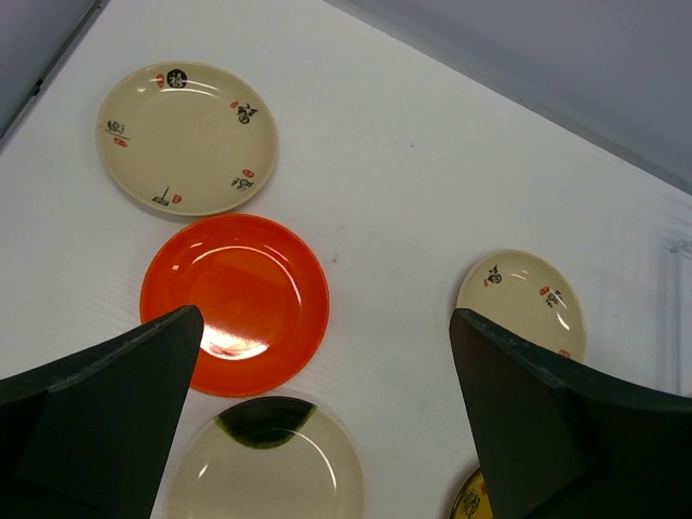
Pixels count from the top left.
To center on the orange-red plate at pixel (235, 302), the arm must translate left.
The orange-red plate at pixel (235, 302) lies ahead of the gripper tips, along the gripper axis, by 12 centimeters.
